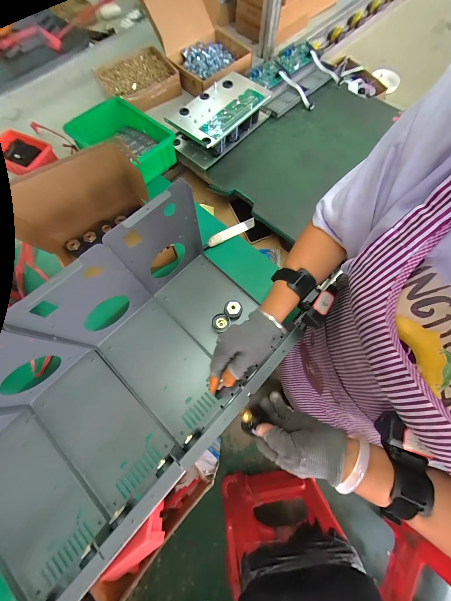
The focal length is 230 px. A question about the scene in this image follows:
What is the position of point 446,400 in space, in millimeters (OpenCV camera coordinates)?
(179, 81, 183)

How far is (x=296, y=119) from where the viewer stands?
0.68 meters

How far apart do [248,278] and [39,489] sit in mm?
542

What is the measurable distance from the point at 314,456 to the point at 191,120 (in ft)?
2.37

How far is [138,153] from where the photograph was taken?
589mm

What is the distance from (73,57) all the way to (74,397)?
986 millimetres

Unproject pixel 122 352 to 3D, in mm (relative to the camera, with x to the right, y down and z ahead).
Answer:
(-212, 106, 465)

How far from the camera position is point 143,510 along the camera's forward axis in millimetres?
335

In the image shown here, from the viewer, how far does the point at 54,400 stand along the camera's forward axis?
43.5cm

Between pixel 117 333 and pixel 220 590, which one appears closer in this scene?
pixel 117 333

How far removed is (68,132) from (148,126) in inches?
7.49

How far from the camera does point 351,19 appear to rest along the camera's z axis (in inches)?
40.91

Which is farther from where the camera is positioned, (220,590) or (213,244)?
(220,590)

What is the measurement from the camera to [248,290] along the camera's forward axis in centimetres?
49.8

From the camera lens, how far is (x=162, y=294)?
49.6cm

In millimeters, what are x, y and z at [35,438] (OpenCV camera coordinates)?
(-348, 252, 413)

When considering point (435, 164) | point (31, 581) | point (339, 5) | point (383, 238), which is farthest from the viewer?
point (339, 5)

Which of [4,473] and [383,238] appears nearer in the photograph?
[383,238]

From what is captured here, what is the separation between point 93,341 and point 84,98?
79.0cm

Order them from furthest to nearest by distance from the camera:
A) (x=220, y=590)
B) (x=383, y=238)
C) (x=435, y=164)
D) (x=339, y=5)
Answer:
(x=339, y=5) → (x=220, y=590) → (x=383, y=238) → (x=435, y=164)

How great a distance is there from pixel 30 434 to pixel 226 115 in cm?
81.6

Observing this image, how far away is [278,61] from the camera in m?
0.71

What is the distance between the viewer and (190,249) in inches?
19.30
